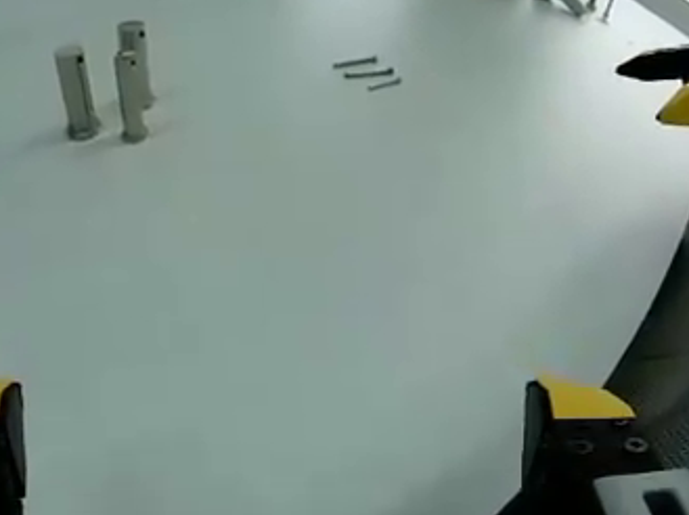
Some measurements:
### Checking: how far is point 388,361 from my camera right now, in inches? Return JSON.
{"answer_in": 8.2}

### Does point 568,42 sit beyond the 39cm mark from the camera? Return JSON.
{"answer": true}

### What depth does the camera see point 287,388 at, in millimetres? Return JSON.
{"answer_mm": 190}

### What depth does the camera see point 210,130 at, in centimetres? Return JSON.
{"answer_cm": 28.6}

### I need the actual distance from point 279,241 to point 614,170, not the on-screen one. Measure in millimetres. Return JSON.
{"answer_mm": 333}

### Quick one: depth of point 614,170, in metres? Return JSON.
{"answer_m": 0.368}

